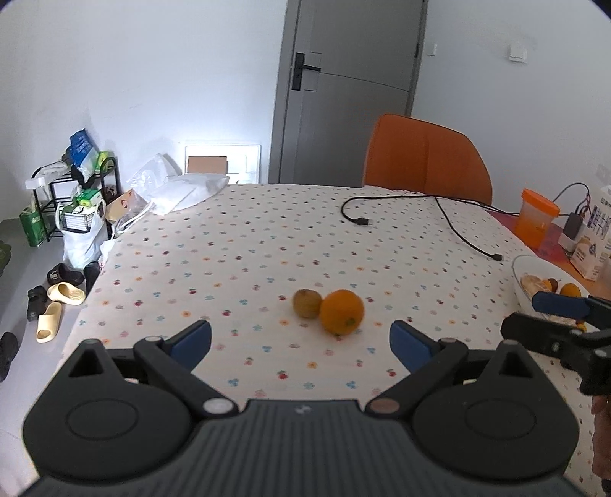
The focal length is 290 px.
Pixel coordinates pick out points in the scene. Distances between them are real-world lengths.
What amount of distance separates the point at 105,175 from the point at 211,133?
2.304 feet

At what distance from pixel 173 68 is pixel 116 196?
893mm

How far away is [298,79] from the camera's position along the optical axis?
4.674 ft

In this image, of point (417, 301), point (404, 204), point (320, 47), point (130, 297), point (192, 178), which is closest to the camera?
point (130, 297)

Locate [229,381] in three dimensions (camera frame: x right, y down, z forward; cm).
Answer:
(-5.5, 9.4, 19.3)

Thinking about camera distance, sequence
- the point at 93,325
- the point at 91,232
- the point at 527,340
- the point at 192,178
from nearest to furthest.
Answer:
1. the point at 527,340
2. the point at 93,325
3. the point at 192,178
4. the point at 91,232

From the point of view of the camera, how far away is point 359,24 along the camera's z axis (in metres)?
1.26

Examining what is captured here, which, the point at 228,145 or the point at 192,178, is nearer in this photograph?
the point at 192,178

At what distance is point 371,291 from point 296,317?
3.65 inches

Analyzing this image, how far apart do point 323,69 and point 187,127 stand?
0.88m

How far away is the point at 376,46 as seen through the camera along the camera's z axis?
4.461 feet

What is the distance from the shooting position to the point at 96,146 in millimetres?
1374

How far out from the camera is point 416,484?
1.36 inches

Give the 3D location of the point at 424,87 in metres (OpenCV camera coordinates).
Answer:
(0.770, -1.057, 1.448)

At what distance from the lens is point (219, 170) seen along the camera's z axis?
1602 mm

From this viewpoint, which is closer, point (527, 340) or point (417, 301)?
point (527, 340)

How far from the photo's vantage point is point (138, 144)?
1.46 m

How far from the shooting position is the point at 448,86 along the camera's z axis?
1.23 meters

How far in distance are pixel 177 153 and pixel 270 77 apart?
725mm

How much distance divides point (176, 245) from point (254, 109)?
1.46m

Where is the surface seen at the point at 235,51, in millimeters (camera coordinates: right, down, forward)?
(-383, -1160, 1281)

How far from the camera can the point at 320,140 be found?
5.456 ft

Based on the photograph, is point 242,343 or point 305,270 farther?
point 305,270
